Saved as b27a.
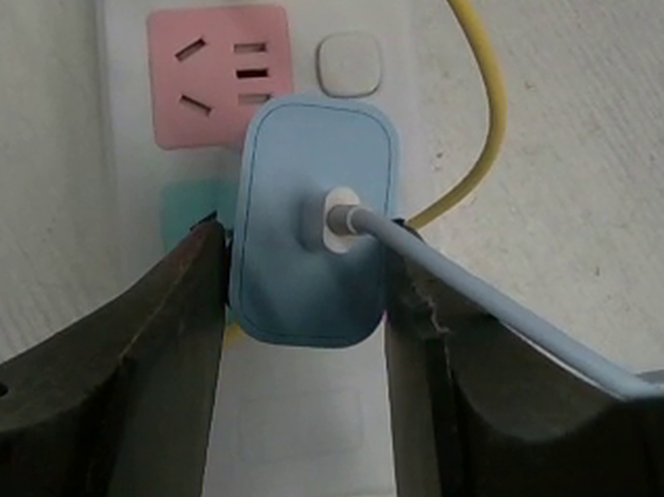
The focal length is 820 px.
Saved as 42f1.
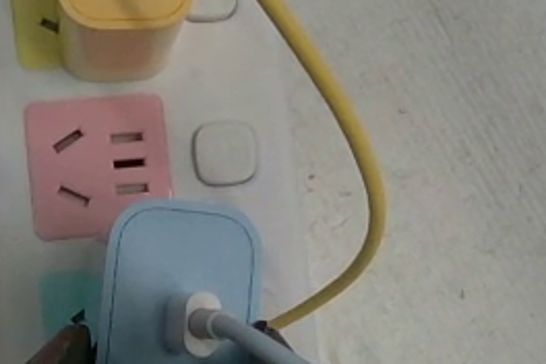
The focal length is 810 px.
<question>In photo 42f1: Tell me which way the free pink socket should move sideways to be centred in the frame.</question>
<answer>Right.</answer>
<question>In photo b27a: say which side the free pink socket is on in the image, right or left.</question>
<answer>Left.</answer>
